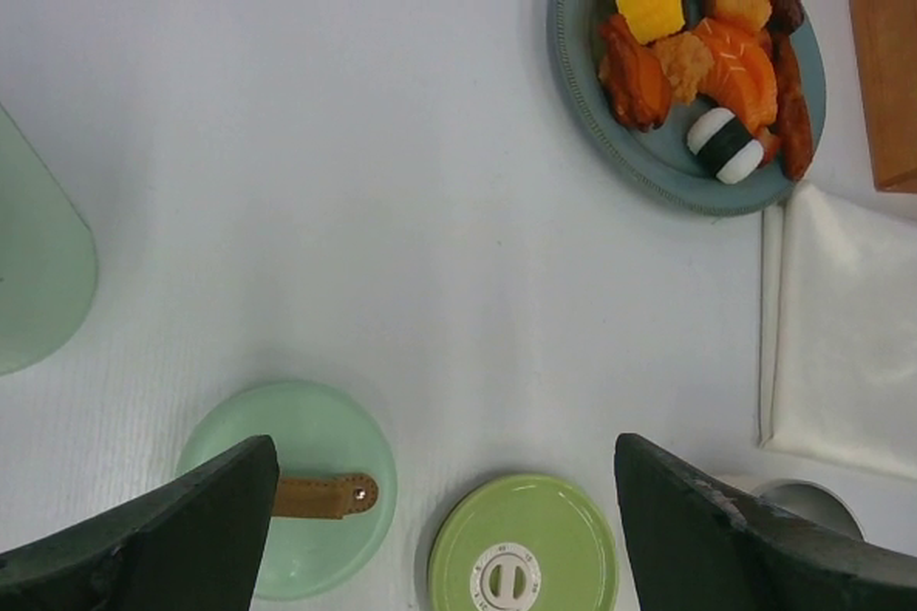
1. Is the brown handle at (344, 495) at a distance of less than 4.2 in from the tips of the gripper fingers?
No.
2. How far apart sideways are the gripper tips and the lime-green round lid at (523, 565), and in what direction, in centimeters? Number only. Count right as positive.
4.3
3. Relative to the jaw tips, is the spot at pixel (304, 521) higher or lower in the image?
Lower.
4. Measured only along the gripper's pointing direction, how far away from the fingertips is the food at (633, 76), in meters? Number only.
0.279
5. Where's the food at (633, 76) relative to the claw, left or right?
right
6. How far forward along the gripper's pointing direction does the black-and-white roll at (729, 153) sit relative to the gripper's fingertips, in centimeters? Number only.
26.6
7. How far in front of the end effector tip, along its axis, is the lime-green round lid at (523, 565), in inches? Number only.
2.0
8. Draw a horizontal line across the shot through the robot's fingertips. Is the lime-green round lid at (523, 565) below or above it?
Below.
